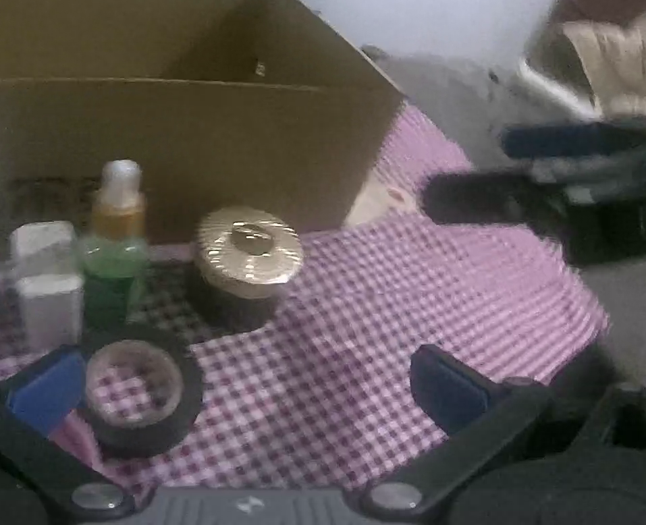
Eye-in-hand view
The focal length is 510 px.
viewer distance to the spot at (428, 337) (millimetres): 319
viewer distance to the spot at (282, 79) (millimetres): 398
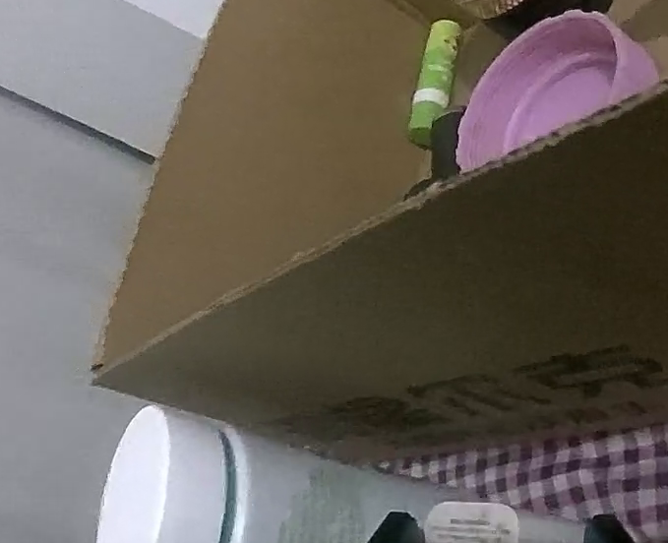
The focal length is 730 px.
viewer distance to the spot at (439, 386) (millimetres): 157
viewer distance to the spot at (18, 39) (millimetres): 1013
